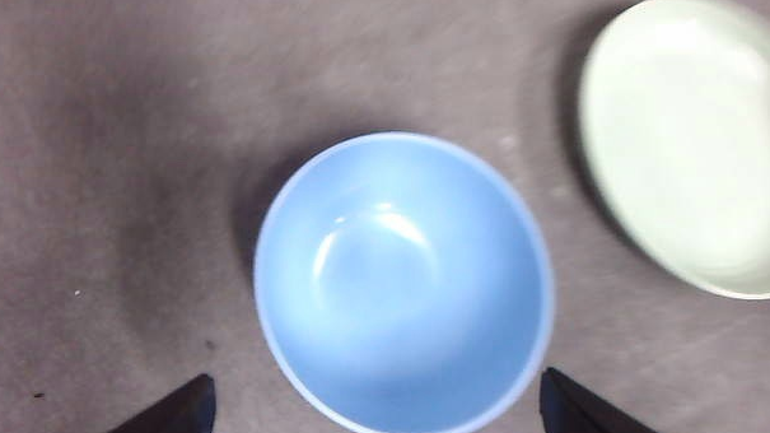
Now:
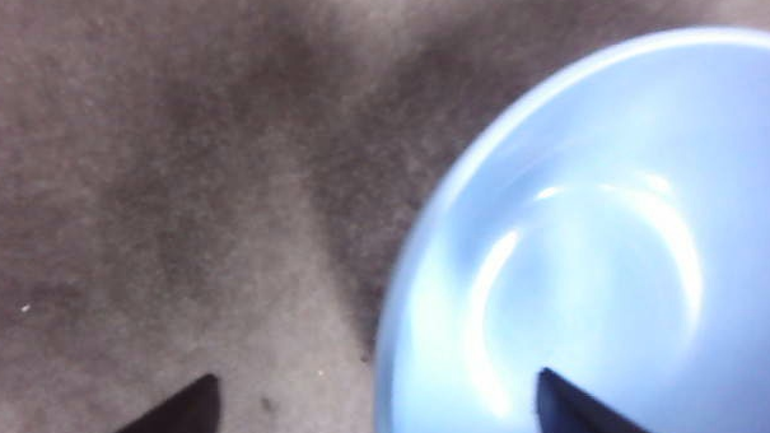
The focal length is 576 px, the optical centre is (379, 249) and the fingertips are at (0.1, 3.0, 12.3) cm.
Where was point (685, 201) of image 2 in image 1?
[419, 221]
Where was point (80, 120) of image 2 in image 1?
[109, 196]
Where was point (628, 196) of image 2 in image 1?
[389, 218]
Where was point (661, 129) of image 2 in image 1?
[397, 184]
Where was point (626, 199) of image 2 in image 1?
[388, 219]
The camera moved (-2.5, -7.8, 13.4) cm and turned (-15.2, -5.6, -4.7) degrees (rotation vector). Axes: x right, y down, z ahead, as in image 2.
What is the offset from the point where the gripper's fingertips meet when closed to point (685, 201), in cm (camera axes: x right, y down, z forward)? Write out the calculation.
In image 1: (419, 221)
Lens distortion: small
Without the rotation = (419, 221) rotated by (15.2, 5.6, 4.7) degrees = (489, 67)
Shift in x = 489 - 685 = -196 px
Pixels from centre = 489 - 379 = 110 px
Depth = (focal length · move right - pixels from centre · move ahead) / shift = (576 · (-2.5) - 110 · 13.4) / (-196) = (-1440 - 1474) / (-196) = -2914 / (-196) = 14.9 cm
Right of the camera = (x - centre x) · depth / focal length = (685 - 379) · 14.9 / 576 = 7.9 cm
Down from the camera = (y - centre y) · depth / focal length = (201 - 249) · 14.9 / 576 = -1.2 cm
Offset = (right, down, depth) - fingertips = (7.9, -1.2, 14.9) - (0.1, 3.0, 12.3) = (7.8, -4.2, 2.6) cm
Is that point where the fingertips would close? no
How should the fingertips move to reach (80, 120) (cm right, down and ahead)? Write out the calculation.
In image 1: (109, 196)
Lens distortion: small
Without the rotation = (109, 196) rotated by (15.2, 5.6, 4.7) degrees = (172, 19)
Shift in y = 19 - 120 = -101 px
Pixels from centre = 19 - 249 = -230 px
Depth = (focal length · move down - pixels from centre · move ahead) / shift = (576 · (-7.8) - (-230) · 13.4) / (-101) = (-4492.8 - (-3082)) / (-101) = -1410.8 / (-101) = 14.0 cm
Right of the camera = (x - centre x) · depth / focal length = (80 - 379) · 14.0 / 576 = -7.3 cm
Down from the camera = (y - centre y) · depth / focal length = (120 - 249) · 14.0 / 576 = -3.1 cm
Offset = (right, down, depth) - fingertips = (-7.3, -3.1, 14.0) - (0.1, 3.0, 12.3) = (-7.4, -6.1, 1.7) cm
Is that point where the fingertips would close? no
